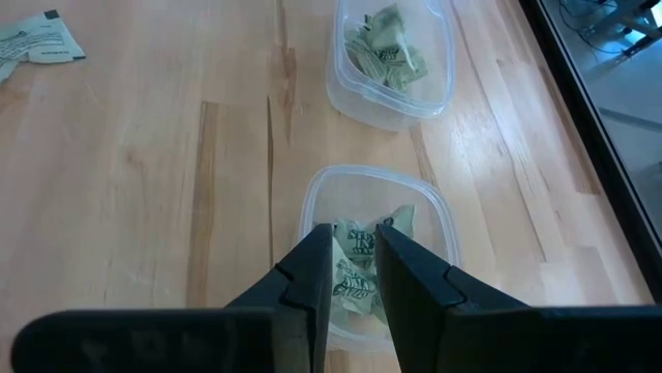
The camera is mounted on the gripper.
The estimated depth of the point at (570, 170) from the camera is 34.1 cm.
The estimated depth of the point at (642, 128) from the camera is 229.3 cm.
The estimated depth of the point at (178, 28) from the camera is 23.3 cm.
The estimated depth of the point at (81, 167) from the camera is 17.5 cm.
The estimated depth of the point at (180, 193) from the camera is 18.9 cm.
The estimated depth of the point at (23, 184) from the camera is 16.2 cm.
